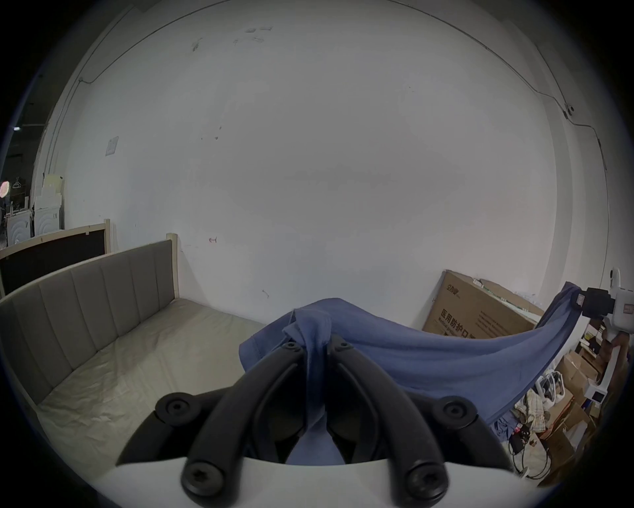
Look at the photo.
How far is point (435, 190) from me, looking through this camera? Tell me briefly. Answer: 77.6 centimetres from the camera.
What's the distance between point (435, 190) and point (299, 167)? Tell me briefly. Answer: Looks like 67.2 centimetres.
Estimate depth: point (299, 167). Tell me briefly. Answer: Roughly 79.9 centimetres from the viewpoint.
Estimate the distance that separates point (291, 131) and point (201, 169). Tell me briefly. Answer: Around 50.9 centimetres, point to point.
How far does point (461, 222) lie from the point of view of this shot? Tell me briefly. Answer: Roughly 79.8 centimetres.
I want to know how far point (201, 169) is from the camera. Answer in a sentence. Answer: It's roughly 80.9 centimetres from the lens.
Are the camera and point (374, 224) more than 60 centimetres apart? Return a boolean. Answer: True
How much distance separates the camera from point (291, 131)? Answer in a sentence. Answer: The depth is 75.9 centimetres.
